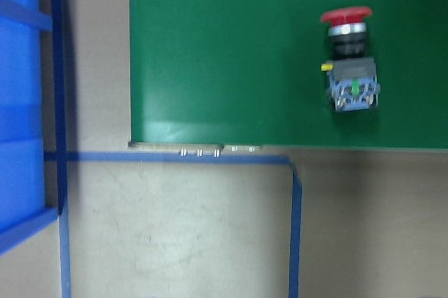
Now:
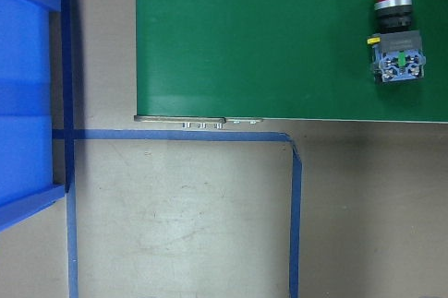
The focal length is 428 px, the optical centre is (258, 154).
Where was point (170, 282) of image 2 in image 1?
out of view
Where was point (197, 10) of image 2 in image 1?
[193, 34]
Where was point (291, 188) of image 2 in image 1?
[290, 212]
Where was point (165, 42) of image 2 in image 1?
[160, 67]
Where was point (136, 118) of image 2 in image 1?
[130, 144]
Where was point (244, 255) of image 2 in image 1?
[242, 279]
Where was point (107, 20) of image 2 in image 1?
[100, 39]
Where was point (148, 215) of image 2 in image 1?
[143, 238]
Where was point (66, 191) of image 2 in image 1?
[59, 214]
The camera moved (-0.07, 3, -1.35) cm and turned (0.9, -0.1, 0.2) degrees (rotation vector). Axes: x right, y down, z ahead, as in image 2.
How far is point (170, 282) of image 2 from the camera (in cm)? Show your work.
In image 1: out of view, so can't triangulate
Depth by eye ≈ 46.6 cm
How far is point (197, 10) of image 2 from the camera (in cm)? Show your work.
In image 1: (193, 34)
Lens distortion: small
Corrected for the turn = (193, 34) rotated by (-0.9, 0.1, -0.2) degrees = (194, 41)
Parallax in y = 41 − 10 = 31 px
Pixels from centre = 41 − 154 = -113 px
Depth = (focal length × move down − pixels from centre × move ahead) ÷ parallax = (428 × 3 − (-113) × (-1.35)) ÷ 31 = (1284 − 152.55) ÷ 31 = 1131.45 ÷ 31 = 36.5 cm
